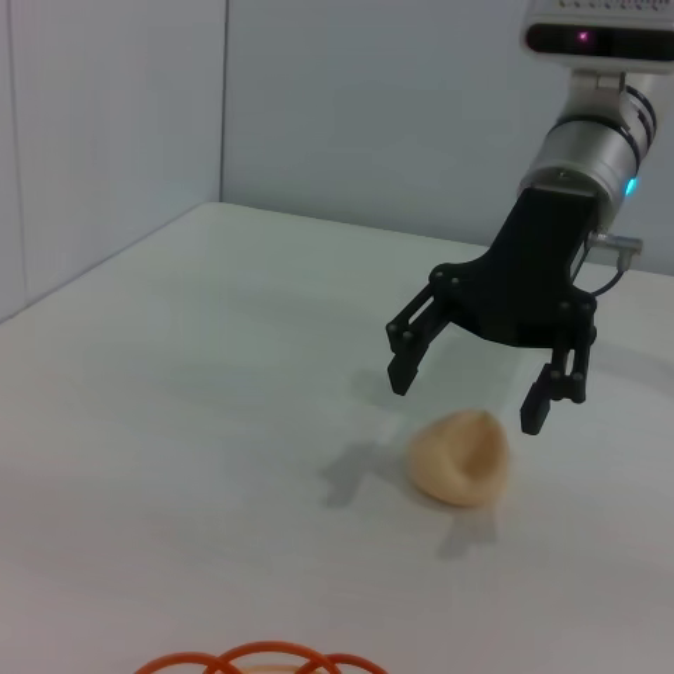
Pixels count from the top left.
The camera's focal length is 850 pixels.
- the pastry physical width: 5.7 cm
